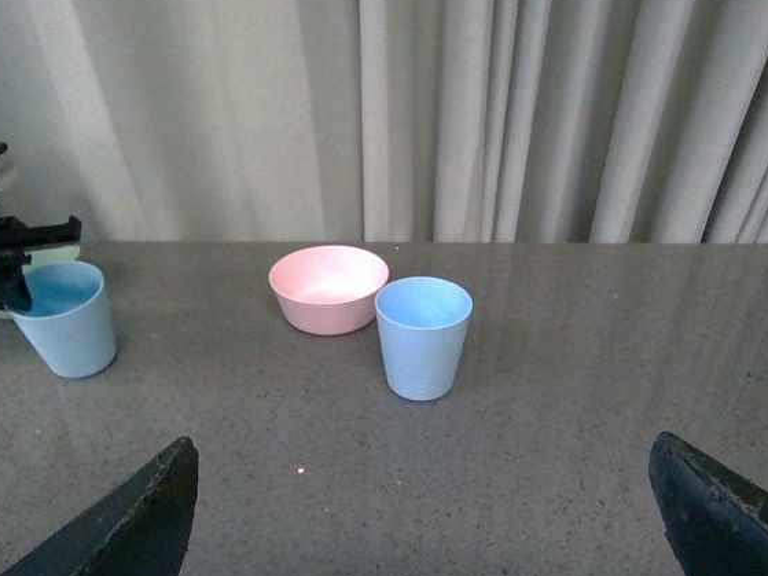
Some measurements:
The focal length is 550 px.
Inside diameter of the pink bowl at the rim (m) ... 0.114
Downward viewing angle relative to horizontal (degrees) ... 30
